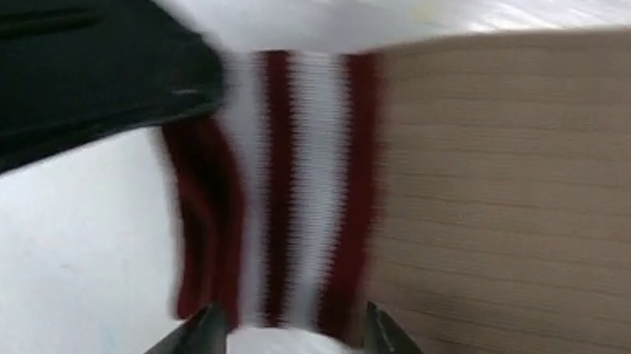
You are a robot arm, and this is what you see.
* **the tan-brown ribbed sock left/right of gripper:** right
* **remaining gripper advance to the tan-brown ribbed sock:** 0.5 inches
* **the striped cuff forward separation from fingertips along the tool axis:** 1.9 inches
